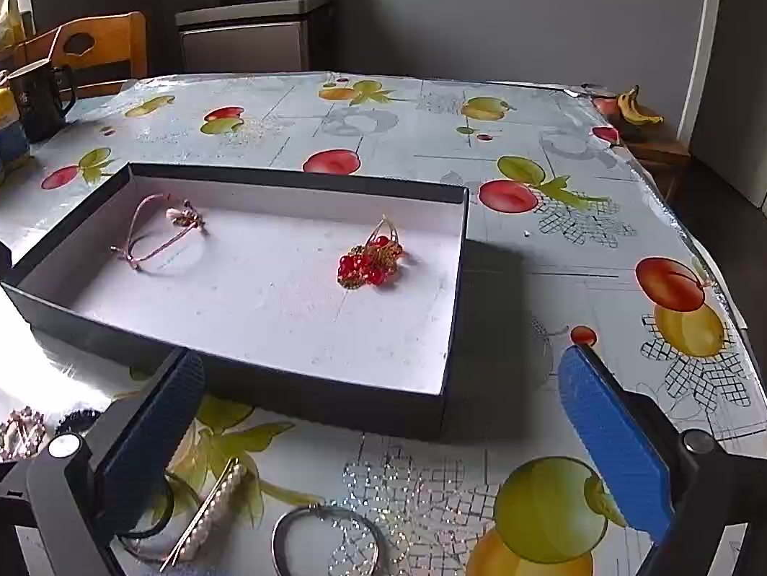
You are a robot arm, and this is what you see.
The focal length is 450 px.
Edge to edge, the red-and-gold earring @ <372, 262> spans 0.03 m.
